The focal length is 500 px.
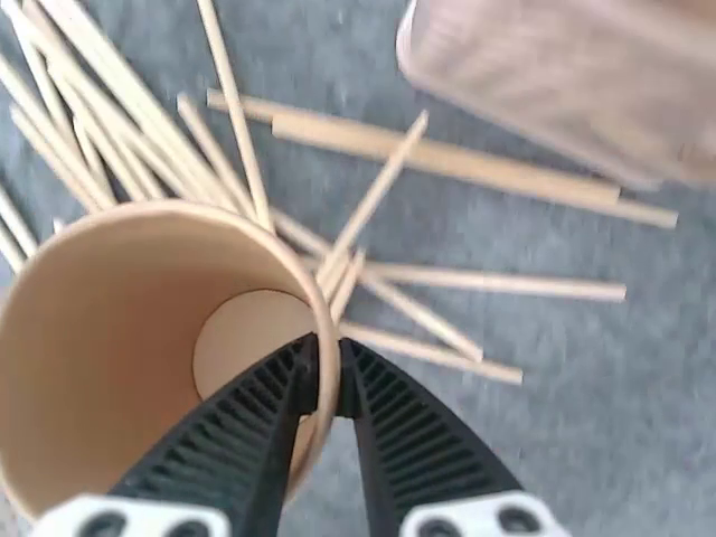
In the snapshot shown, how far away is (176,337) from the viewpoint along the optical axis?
18.4cm

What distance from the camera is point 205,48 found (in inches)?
8.95

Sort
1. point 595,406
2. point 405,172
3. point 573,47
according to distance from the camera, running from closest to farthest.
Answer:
1. point 573,47
2. point 405,172
3. point 595,406

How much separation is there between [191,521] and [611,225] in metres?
0.231

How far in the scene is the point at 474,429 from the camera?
26.8 cm

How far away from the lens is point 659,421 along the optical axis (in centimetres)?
26.7

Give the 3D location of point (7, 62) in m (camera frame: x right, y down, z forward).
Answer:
(-0.164, -0.094, 0.227)

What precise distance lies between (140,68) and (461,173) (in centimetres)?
15.4

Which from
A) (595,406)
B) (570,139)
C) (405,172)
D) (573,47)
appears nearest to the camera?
(573,47)

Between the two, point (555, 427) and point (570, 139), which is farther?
point (555, 427)

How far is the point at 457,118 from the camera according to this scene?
0.234m

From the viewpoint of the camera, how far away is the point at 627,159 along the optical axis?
20.5cm

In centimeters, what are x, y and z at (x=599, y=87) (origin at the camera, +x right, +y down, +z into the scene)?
(6.0, -4.7, 13.1)

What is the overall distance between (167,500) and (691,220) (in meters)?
0.257

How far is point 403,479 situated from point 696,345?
0.775ft

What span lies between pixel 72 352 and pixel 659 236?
0.250 m

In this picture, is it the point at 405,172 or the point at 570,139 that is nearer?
the point at 570,139

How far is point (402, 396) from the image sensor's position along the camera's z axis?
0.106 metres

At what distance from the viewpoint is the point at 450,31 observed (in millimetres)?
144

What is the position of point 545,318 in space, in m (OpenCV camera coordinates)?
(0.089, 0.025, 0.255)

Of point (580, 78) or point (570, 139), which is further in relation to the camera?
point (570, 139)

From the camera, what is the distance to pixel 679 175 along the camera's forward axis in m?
0.190

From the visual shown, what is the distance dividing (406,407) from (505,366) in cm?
17.1
